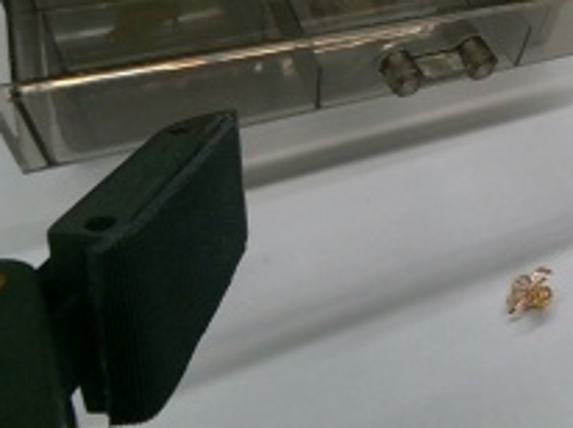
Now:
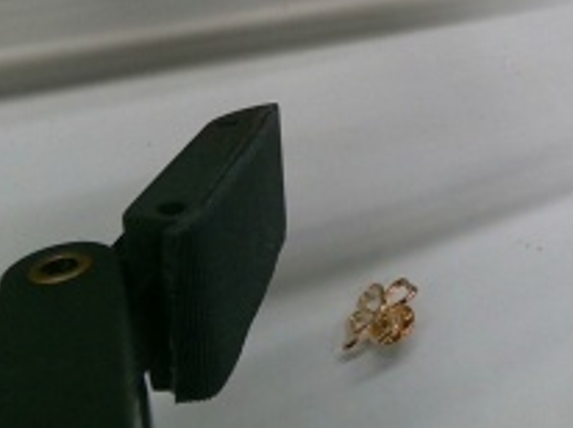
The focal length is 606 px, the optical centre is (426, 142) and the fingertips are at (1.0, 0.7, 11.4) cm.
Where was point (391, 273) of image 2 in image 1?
[533, 266]
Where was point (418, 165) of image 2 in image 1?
[538, 202]
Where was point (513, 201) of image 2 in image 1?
out of view
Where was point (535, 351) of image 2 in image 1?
out of view
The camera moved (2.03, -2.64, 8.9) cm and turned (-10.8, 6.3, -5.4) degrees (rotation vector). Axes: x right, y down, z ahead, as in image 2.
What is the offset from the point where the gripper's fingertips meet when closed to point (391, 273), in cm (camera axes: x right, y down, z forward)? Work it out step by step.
In image 1: (533, 266)
Lens distortion: small
Corrected for the turn = (533, 266) rotated by (10.8, -6.3, 5.4) degrees = (457, 155)
Disparity in y = 155 - 273 = -118 px
Pixels from centre = 155 - 142 = 13 px
Depth = (focal length × move down - pixels from centre × move ahead) / disparity = (606 × (-2.64) - 13 × 8.9) / (-118) = (-1599.84 - 115.7) / (-118) = -1715.54 / (-118) = 14.5 cm
Right of the camera = (x - centre x) × depth / focal length = (391 - 426) × 14.5 / 606 = -0.8 cm
Down from the camera = (y - centre y) × depth / focal length = (273 - 142) × 14.5 / 606 = 3.1 cm
Offset = (right, down, depth) - fingertips = (-0.8, 3.1, 14.5) - (1.0, 0.7, 11.4) = (-1.8, 2.4, 3.1) cm
If I closed now, would that point be between the fingertips? no
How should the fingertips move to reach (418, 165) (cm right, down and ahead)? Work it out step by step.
In image 1: (538, 202)
Lens distortion: small
Corrected for the turn = (538, 202) rotated by (10.8, -6.3, 5.4) degrees = (469, 94)
Disparity in y = 94 - 165 = -71 px
Pixels from centre = 94 - 142 = -48 px
Depth = (focal length × move down - pixels from centre × move ahead) / disparity = (606 × (-2.64) - (-48) × 8.9) / (-71) = (-1599.84 - (-427.2)) / (-71) = -1172.64 / (-71) = 16.5 cm
Right of the camera = (x - centre x) × depth / focal length = (418 - 426) × 16.5 / 606 = -0.2 cm
Down from the camera = (y - centre y) × depth / focal length = (165 - 142) × 16.5 / 606 = 0.6 cm
Offset = (right, down, depth) - fingertips = (-0.2, 0.6, 16.5) - (1.0, 0.7, 11.4) = (-1.2, -0.1, 5.1) cm
If I closed now, would that point be between the fingertips? no
